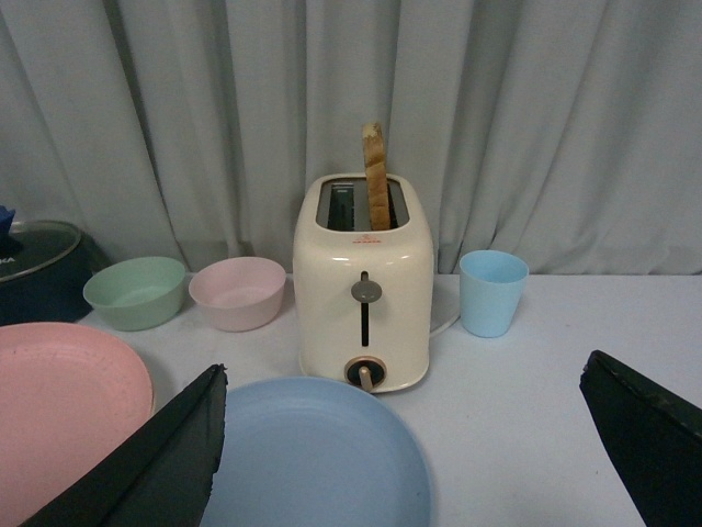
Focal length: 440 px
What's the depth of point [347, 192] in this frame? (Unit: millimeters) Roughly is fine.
The depth is 496 millimetres.
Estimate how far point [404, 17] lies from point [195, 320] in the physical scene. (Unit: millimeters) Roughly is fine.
Around 414 millimetres, point to point.
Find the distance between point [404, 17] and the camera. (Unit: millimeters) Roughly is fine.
431 millimetres from the camera.
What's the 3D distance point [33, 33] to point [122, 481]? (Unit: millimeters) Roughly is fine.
Somewhere around 547 millimetres.
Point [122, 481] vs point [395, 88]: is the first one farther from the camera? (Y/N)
N
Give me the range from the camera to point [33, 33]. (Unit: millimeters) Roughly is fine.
Close to 443 millimetres.
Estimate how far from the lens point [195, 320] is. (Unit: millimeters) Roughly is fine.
About 543 millimetres from the camera.
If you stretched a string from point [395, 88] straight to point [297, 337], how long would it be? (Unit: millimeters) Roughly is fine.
The distance is about 299 millimetres.
